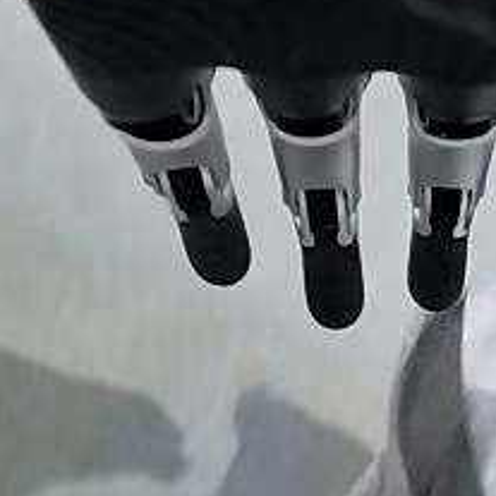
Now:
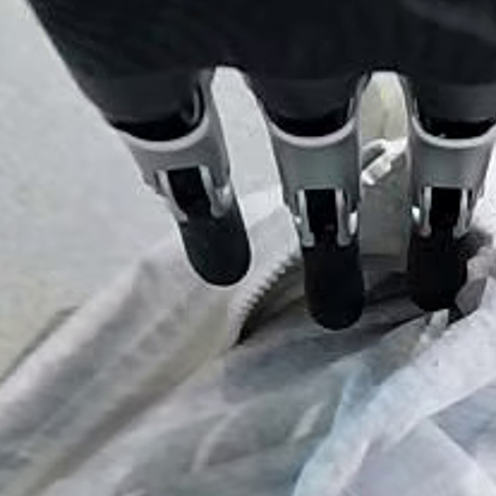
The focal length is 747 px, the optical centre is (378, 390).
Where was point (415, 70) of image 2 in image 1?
on the gripper
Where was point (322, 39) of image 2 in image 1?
on the gripper
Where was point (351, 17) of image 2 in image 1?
on the gripper
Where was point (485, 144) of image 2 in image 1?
on the gripper
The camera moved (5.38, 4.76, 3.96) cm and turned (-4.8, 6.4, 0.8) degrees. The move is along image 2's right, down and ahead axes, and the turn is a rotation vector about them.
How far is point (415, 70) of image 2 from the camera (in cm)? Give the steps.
In image 1: it moves with the camera, so can't triangulate
Depth by eye ≈ 8.4 cm
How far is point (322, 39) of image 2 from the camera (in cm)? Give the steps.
In image 1: it moves with the camera, so can't triangulate
Depth by eye ≈ 7.6 cm
